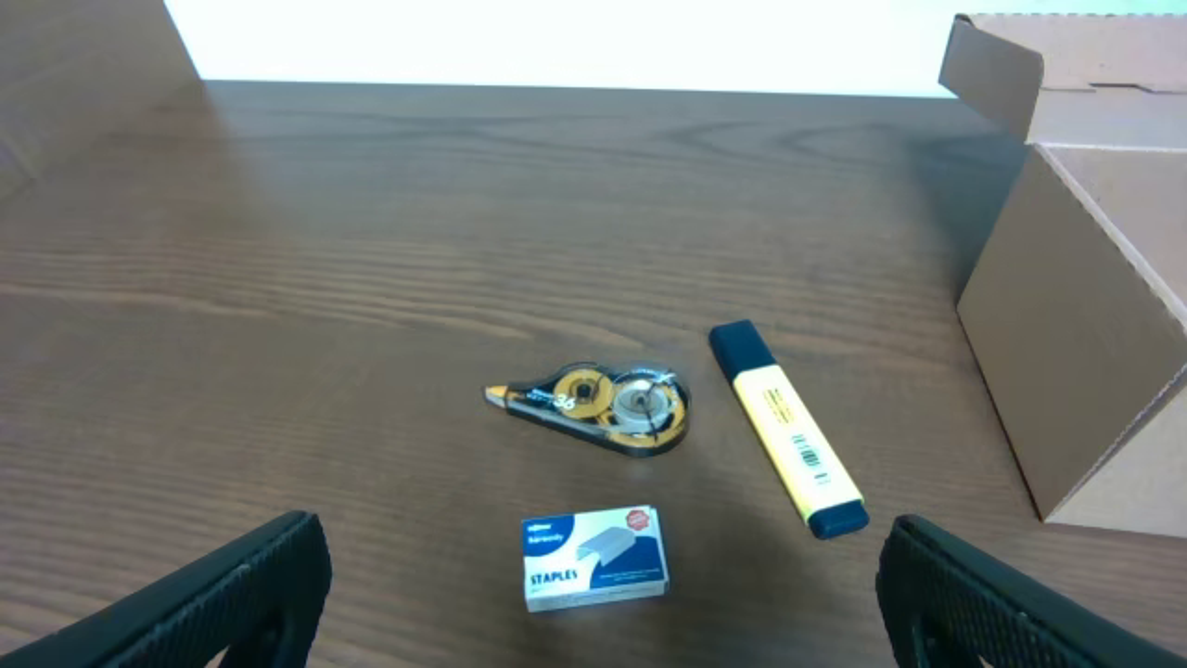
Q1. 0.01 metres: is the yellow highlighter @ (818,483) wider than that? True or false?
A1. true

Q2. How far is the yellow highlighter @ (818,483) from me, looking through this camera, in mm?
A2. 242

